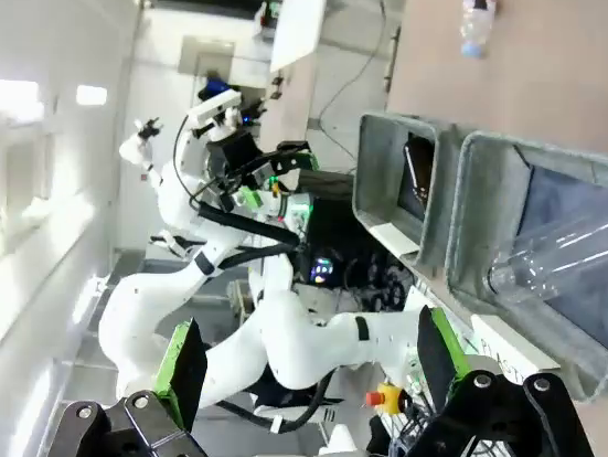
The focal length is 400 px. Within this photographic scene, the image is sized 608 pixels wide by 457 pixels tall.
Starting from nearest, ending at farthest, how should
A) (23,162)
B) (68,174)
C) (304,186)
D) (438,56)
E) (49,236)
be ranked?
(438,56) < (304,186) < (23,162) < (49,236) < (68,174)

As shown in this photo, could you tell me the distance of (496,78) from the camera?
0.558 meters

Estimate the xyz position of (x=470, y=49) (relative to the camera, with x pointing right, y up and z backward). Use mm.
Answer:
(270, 289, -569)

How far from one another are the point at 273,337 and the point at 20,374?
9.855 feet

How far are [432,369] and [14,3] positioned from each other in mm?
3179

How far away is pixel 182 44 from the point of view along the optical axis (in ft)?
14.242

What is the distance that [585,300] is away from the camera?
37.4 centimetres

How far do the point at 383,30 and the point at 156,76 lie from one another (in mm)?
3521

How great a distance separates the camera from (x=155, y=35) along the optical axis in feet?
13.990

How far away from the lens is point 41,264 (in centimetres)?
297.1

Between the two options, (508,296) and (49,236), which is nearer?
(508,296)

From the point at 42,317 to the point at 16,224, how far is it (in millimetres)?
998

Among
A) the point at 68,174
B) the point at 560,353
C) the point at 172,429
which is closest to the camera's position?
the point at 172,429

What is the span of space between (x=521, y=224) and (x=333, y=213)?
1423mm

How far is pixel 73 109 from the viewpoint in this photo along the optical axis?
10.891ft

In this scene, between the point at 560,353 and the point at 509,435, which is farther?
the point at 560,353

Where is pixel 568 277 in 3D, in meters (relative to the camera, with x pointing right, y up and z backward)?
(0.314, -0.057, -0.403)

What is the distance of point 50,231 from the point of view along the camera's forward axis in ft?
10.238

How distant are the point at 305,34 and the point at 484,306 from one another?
5.177 feet

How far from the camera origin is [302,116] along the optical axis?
1732mm

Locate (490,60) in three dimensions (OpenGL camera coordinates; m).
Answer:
(0.303, 0.272, -0.567)

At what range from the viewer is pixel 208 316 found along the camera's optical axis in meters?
4.826
